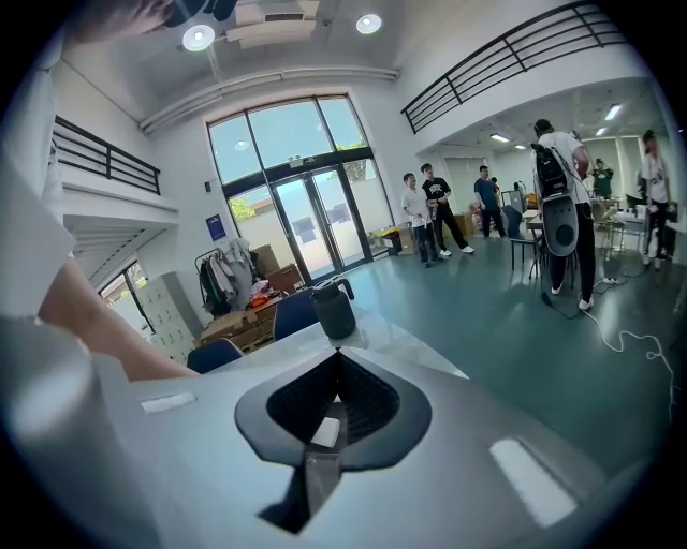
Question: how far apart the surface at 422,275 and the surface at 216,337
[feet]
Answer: 9.6

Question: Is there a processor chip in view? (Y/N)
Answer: N

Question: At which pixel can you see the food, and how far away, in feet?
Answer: no food in view

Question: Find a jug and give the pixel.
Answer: 334,310

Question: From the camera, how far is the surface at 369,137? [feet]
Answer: 9.9

